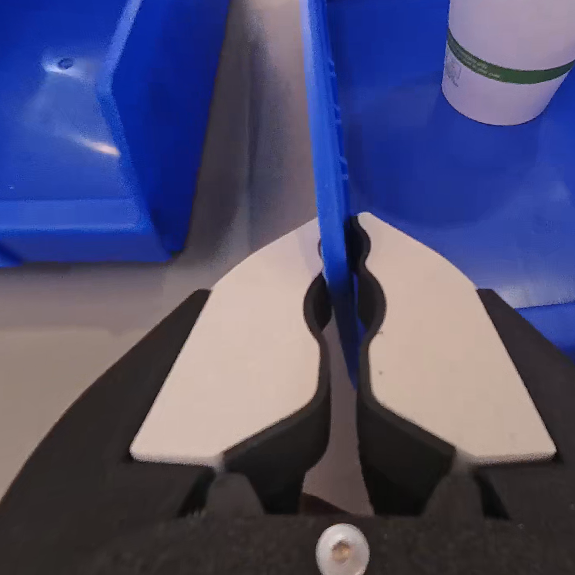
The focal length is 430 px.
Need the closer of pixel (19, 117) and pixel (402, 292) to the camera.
pixel (402, 292)
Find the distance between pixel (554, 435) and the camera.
6.2 centimeters
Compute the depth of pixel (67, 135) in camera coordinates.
25.7 centimeters
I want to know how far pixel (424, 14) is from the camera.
26.4 centimeters
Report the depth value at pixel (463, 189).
20.9 centimeters
